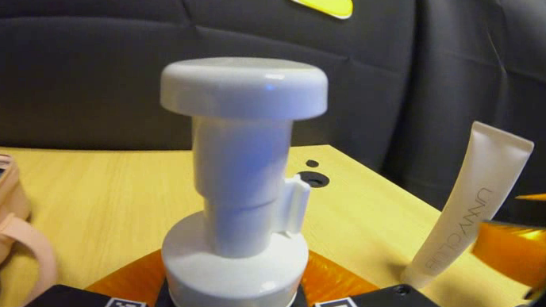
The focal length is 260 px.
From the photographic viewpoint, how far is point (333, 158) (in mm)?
512

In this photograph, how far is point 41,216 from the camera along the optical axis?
0.19 metres

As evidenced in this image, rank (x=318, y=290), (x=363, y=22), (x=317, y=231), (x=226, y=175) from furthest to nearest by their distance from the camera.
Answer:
(x=363, y=22) > (x=317, y=231) > (x=318, y=290) > (x=226, y=175)

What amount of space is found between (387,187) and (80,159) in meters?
0.51

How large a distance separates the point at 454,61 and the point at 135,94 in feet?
2.35

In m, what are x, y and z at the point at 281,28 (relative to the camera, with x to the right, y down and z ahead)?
(0.019, -0.223, 0.367)

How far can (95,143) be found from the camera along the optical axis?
0.35 m

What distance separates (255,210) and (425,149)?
66.7 centimetres

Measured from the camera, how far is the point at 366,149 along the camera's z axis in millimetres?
634

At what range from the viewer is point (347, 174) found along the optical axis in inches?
17.36

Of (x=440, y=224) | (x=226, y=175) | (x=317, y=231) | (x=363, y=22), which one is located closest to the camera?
(x=226, y=175)

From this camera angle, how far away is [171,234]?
0.08 metres

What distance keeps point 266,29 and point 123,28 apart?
0.707 ft

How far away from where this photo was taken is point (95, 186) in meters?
0.28

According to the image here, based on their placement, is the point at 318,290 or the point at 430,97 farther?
the point at 430,97

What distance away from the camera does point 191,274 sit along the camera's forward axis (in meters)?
0.07

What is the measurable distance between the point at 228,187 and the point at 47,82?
38.4cm

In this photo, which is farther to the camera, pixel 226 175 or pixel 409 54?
pixel 409 54

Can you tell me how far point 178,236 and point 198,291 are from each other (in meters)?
0.03

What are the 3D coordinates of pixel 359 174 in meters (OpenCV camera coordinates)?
(0.158, 0.045, 0.450)

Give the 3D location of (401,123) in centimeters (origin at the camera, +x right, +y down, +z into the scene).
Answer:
(35.2, -8.2, 63.2)

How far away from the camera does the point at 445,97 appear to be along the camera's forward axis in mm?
535

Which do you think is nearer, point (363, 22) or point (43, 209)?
point (43, 209)
